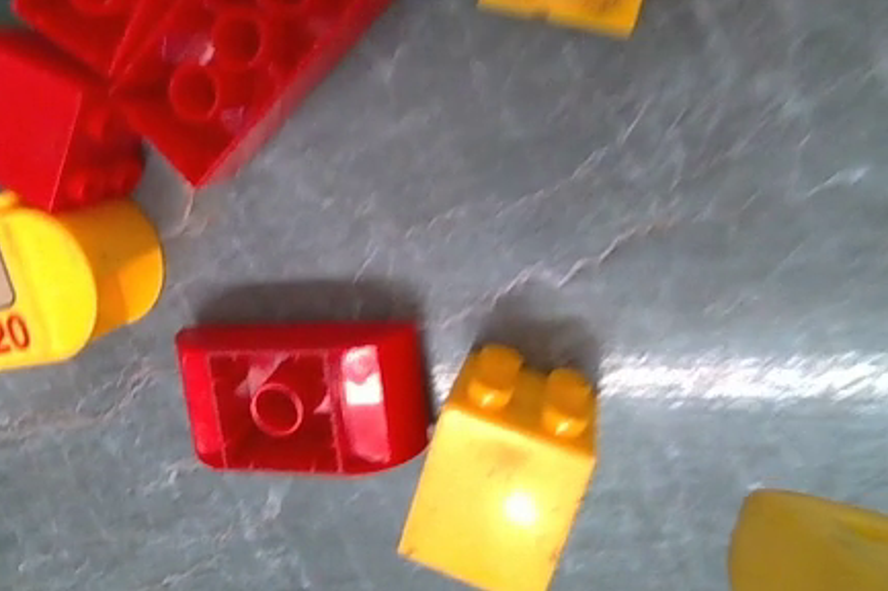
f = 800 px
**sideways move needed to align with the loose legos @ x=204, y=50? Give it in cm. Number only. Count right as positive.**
-2.9

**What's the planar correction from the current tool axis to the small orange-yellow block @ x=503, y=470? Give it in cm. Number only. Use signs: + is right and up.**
+3.5, -4.3

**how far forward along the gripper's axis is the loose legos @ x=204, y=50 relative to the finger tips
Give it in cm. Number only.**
11.2

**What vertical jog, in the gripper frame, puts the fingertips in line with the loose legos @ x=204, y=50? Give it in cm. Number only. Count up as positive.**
+2.9

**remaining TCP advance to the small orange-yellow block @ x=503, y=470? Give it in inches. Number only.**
2.2

